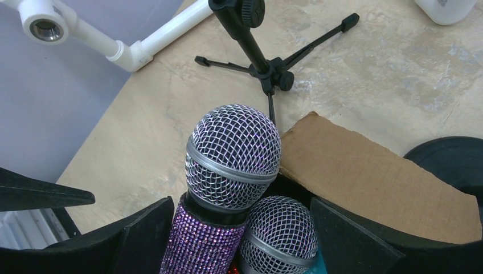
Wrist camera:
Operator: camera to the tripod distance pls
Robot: Around 18 centimetres.
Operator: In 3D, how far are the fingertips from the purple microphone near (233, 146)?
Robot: Around 4 centimetres.
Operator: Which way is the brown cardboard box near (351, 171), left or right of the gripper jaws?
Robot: Right.
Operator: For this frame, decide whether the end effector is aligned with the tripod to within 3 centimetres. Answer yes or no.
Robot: No.
